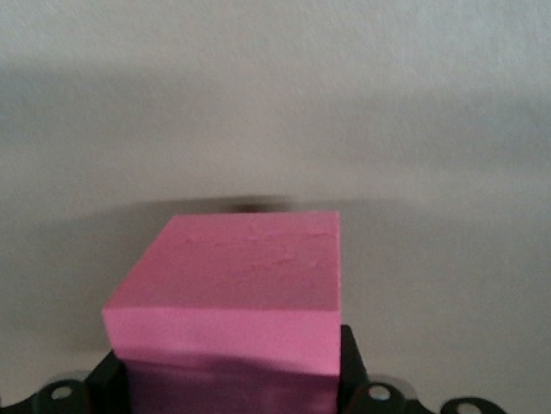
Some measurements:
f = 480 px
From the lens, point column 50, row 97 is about 183 mm away.
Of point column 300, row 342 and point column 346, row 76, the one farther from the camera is point column 346, row 76.
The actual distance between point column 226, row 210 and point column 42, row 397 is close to 105 mm.
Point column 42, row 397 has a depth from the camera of 113 mm.
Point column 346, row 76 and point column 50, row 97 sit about 117 mm from each other.
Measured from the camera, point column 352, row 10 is 180 mm away.
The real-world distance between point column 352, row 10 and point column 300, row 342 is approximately 127 mm.
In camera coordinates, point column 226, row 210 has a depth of 202 mm.
